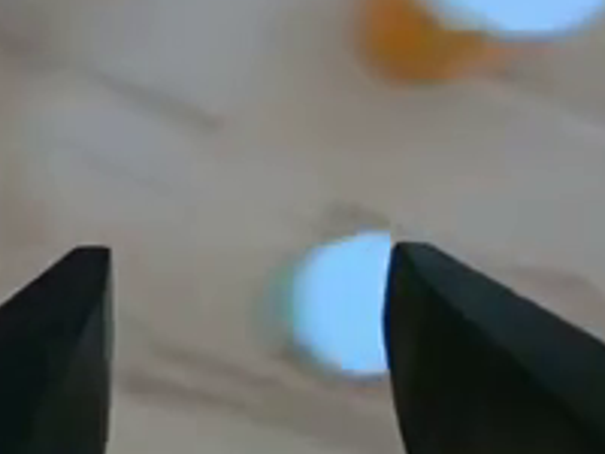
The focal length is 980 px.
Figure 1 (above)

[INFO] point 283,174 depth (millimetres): 252
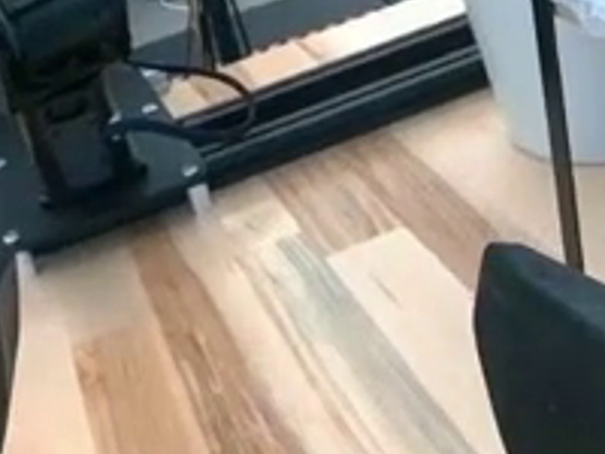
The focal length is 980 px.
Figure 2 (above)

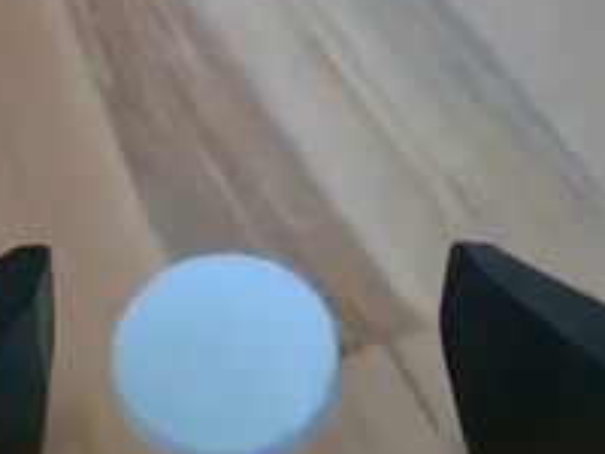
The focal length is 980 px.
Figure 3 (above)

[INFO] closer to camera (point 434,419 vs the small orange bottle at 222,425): small orange bottle at 222,425
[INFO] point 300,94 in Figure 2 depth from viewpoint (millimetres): 640
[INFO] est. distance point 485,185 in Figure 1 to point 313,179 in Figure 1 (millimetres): 44
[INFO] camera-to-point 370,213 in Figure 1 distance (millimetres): 255
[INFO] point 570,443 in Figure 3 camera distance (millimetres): 85
